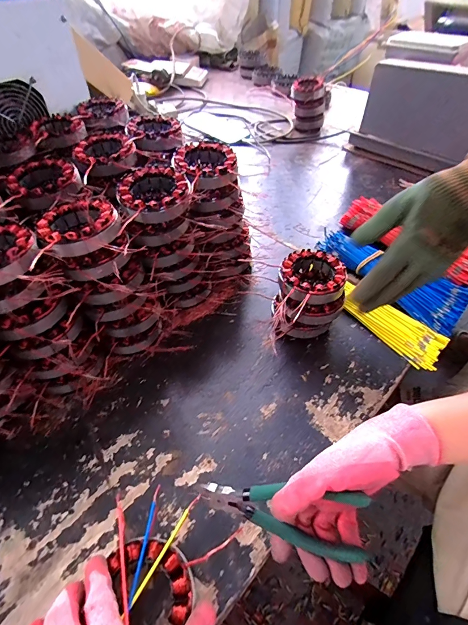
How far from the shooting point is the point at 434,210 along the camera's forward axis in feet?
1.194

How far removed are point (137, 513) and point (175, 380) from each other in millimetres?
156

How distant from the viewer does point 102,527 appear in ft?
1.093

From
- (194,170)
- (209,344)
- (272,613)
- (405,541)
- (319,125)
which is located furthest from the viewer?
(319,125)

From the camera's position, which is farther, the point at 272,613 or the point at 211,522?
the point at 272,613

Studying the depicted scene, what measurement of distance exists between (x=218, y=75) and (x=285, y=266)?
1.248m

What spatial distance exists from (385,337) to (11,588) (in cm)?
49.6

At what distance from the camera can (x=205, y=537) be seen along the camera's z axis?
0.327 m

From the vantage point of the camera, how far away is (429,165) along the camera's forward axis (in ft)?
2.604

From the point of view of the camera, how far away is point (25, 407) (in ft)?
1.352

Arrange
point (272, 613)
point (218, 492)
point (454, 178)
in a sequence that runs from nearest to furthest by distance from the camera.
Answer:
point (218, 492)
point (454, 178)
point (272, 613)

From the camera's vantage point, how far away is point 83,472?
0.371 metres

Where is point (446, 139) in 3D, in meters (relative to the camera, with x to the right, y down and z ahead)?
(0.519, -0.422, 0.831)

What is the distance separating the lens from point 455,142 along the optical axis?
2.691 ft

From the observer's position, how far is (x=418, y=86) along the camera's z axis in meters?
0.754

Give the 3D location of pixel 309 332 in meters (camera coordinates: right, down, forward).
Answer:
(0.105, 0.028, 0.471)

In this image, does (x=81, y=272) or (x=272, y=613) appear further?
(x=272, y=613)

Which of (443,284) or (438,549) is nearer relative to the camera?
(438,549)

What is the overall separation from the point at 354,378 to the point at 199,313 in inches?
9.54

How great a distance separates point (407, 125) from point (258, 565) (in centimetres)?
99.4

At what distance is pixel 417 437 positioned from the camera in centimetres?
28.1

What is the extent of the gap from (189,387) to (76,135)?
17.56 inches

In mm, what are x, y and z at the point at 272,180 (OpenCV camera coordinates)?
(91, -308, 794)
